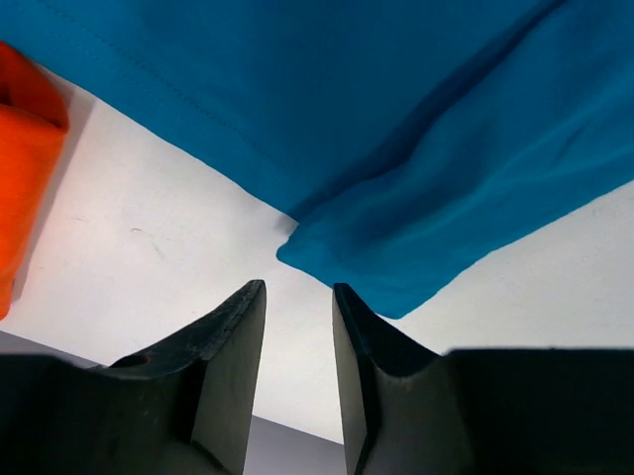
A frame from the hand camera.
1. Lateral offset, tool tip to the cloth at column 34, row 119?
left 82 millimeters
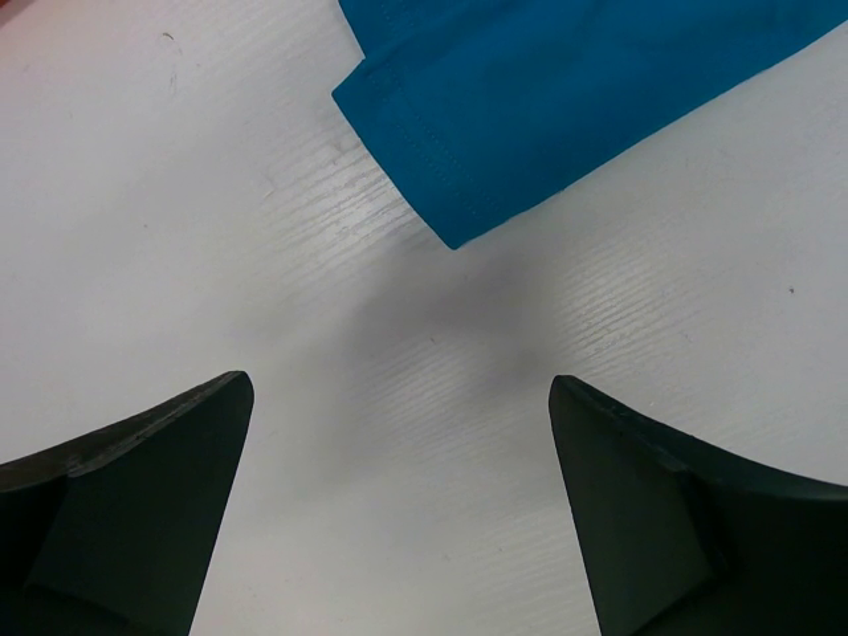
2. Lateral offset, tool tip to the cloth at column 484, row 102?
right 27 millimeters
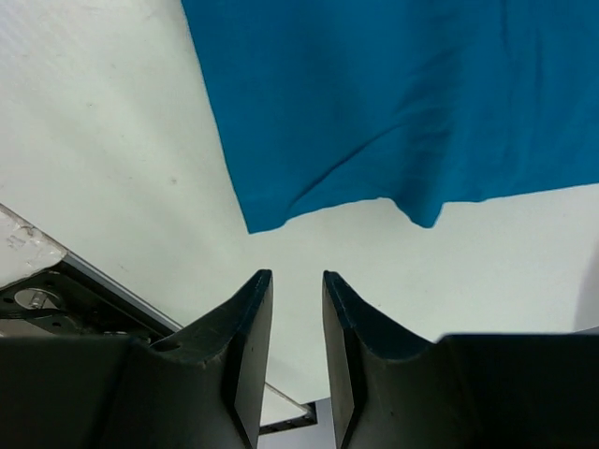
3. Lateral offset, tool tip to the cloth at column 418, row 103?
right 60 millimeters
